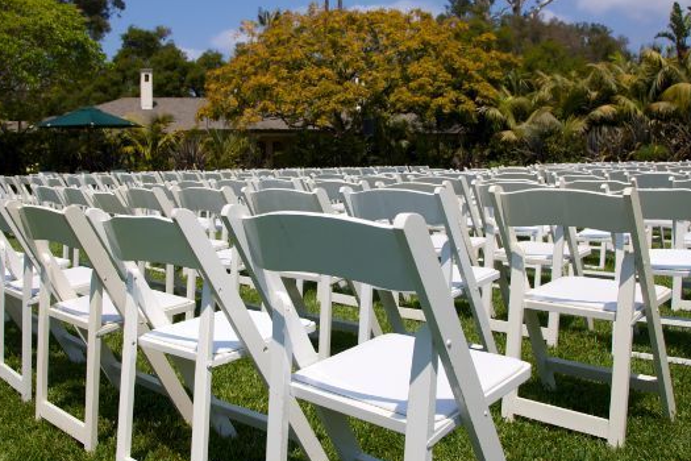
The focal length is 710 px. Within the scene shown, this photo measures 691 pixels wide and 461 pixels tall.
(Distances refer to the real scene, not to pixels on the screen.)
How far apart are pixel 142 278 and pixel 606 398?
2218 mm

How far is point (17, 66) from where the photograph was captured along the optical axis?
2138 centimetres

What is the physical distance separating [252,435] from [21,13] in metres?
22.4

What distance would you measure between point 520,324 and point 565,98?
2602 cm

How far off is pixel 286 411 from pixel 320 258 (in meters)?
0.53

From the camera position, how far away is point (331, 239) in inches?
66.9

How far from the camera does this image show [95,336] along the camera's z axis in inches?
109

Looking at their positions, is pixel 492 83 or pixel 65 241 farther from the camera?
pixel 492 83

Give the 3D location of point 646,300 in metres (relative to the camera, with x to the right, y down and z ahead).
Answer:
(1.22, 0.28, 2.97)

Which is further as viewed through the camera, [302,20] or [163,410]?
[302,20]

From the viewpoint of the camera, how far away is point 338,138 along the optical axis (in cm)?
2737

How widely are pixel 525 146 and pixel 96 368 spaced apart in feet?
77.5

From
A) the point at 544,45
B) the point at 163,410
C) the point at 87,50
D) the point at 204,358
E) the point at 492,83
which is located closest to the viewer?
the point at 204,358

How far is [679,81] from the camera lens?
25795mm

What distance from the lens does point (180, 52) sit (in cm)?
4843

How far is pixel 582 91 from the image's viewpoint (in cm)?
2690

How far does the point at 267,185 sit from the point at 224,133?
21.5 m

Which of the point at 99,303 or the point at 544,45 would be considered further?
the point at 544,45

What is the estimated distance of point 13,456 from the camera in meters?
2.78

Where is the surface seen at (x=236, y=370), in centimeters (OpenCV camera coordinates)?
(-58, 75, 382)

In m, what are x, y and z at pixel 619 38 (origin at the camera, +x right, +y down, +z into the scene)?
(20.18, -14.16, 53.22)

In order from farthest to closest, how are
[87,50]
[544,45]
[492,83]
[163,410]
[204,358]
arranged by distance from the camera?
1. [544,45]
2. [492,83]
3. [87,50]
4. [163,410]
5. [204,358]

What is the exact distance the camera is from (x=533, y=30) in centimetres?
4720
